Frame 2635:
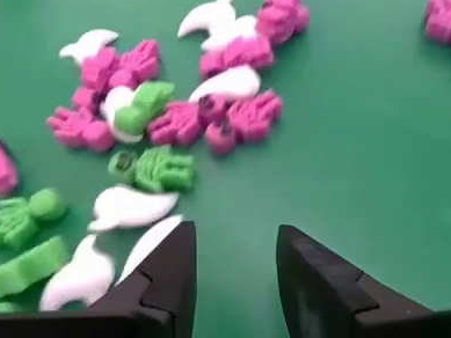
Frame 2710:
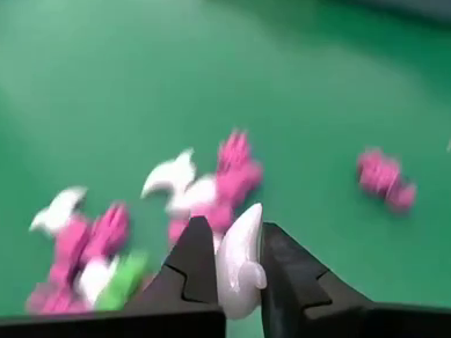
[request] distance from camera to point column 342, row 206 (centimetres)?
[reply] Approx. 20.1 cm.
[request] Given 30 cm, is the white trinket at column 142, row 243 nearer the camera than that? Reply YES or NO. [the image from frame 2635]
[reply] YES.
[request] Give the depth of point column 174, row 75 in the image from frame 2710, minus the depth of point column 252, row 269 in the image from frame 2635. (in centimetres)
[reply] 16.3 cm.
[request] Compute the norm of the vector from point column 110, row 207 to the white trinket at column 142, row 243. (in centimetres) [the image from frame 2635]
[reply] Approx. 2.0 cm.
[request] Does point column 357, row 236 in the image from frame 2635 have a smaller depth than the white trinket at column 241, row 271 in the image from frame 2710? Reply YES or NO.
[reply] NO.
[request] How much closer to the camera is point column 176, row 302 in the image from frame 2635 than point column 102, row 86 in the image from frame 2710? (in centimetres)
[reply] 22.3 cm.
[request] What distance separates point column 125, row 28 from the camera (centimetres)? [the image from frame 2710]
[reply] Approx. 35.0 cm.
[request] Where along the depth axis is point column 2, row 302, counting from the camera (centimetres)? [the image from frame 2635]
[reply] Approx. 13.3 cm.
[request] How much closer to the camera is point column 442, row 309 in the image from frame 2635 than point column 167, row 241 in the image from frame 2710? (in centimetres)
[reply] 8.3 cm.
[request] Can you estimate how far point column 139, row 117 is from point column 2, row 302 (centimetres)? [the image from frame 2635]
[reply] Approx. 9.0 cm.
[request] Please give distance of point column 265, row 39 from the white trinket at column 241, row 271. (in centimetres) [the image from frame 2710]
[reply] Approx. 25.8 cm.
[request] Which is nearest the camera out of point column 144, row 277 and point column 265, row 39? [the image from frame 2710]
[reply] Point column 144, row 277.
